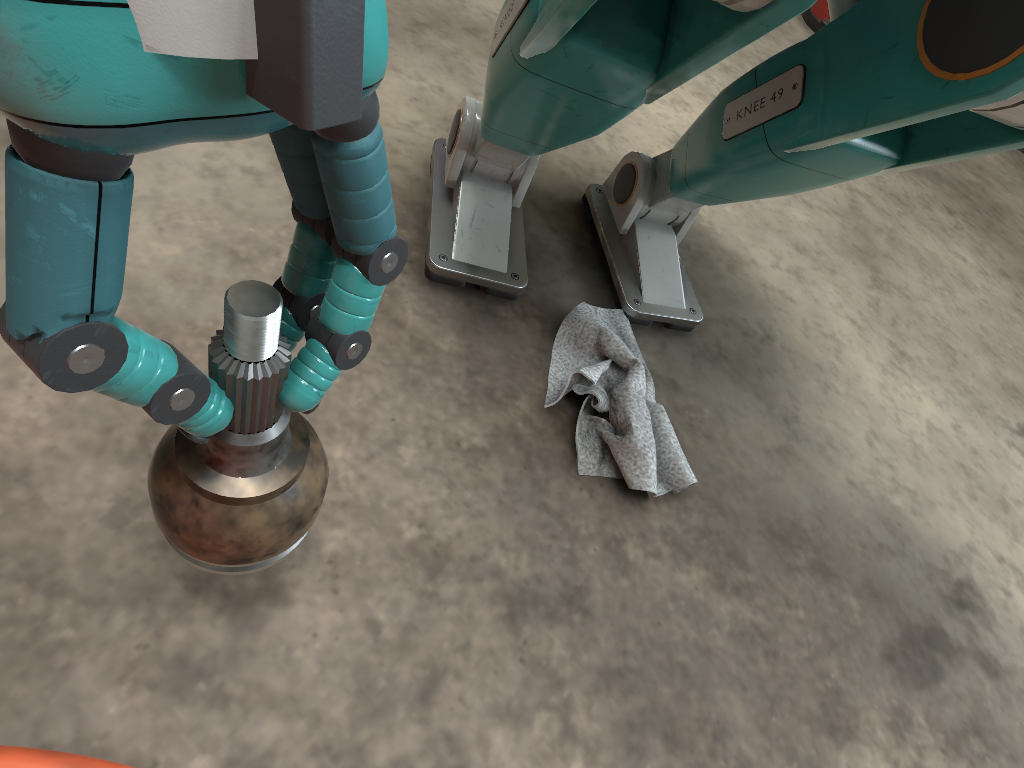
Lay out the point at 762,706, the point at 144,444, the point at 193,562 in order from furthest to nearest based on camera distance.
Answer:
the point at 762,706, the point at 144,444, the point at 193,562

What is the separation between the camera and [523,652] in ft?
1.391

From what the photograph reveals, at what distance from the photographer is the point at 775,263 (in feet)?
2.777

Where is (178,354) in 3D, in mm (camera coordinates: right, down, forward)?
(-97, -9, 185)

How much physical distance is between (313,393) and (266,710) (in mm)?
236

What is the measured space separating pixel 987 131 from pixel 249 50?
1.557 feet

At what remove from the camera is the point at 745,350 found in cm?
71.0

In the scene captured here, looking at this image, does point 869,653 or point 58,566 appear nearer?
point 58,566

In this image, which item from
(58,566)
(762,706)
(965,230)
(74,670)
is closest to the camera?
(74,670)

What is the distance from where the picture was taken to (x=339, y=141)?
0.165 meters

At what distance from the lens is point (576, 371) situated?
0.538 m

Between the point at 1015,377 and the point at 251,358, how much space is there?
42.84 inches

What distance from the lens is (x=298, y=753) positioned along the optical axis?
34.6cm

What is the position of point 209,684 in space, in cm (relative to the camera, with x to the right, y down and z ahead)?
(-16.7, 16.5, 34.9)

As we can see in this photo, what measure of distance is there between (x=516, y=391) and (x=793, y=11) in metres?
0.338

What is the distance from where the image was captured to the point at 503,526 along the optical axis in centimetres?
47.2

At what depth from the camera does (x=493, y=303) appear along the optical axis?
0.602 metres

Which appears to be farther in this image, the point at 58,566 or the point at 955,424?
the point at 955,424

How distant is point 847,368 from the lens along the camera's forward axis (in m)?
0.768

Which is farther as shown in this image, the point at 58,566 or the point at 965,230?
the point at 965,230

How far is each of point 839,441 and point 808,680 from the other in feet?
0.914

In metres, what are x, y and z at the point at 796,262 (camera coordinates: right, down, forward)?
(0.390, -0.167, 0.870)

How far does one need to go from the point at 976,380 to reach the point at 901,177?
532mm
